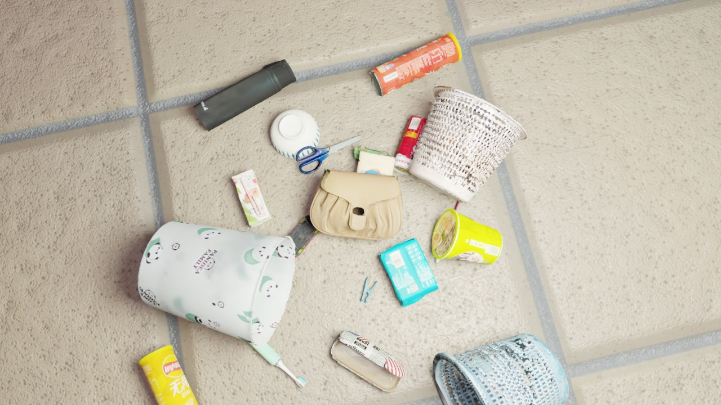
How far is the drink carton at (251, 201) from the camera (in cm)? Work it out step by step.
Opposite edges: (242, 172), (261, 224)
Actual size across the line of sight ≈ 12.6 cm
Apparent size = sqrt((261 - 242)^2 + (224 - 172)^2) = 55 px
Focal length ≈ 520 px
Distance from the camera = focal length * actual size / apparent size = 520 * 12.6 / 55 = 119.1 cm
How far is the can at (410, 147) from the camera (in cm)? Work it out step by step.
Opposite edges: (419, 116), (399, 171)
Actual size across the line of sight ≈ 13.5 cm
Apparent size = sqrt((419 - 399)^2 + (171 - 116)^2) = 59 px
Distance from the camera = focal length * actual size / apparent size = 520 * 13.5 / 59 = 119.0 cm
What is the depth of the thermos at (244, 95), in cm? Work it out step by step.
Opposite edges: (199, 120), (291, 68)
Actual size across the line of sight ≈ 25.3 cm
Apparent size = sqrt((291 - 199)^2 + (120 - 68)^2) = 106 px
Distance from the camera = focal length * actual size / apparent size = 520 * 25.3 / 106 = 124.1 cm
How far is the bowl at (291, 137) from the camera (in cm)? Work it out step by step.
Opposite edges: (269, 133), (319, 133)
Actual size across the line of sight ≈ 11.7 cm
Apparent size = 319 - 269 = 50 px
Distance from the camera = focal length * actual size / apparent size = 520 * 11.7 / 50 = 121.7 cm
